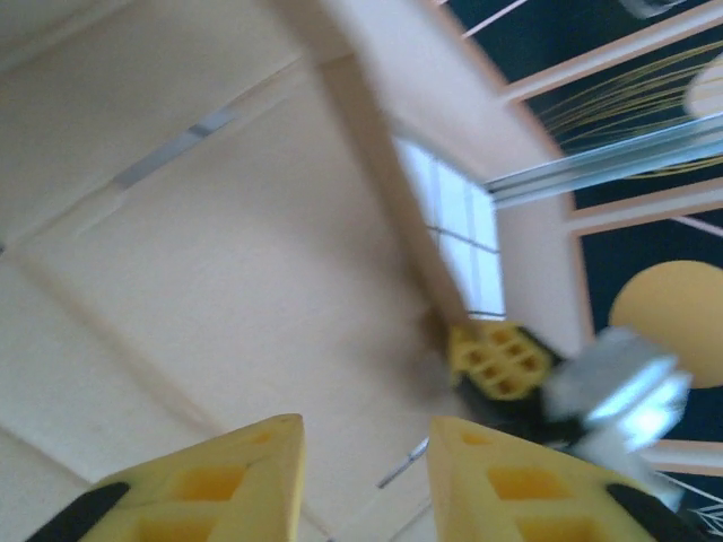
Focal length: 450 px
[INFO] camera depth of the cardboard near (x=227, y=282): 12 inches
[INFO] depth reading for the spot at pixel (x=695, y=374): 24 inches
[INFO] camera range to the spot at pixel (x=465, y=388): 10 inches
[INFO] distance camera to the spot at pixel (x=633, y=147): 26 inches
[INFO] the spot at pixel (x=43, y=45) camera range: 9 inches
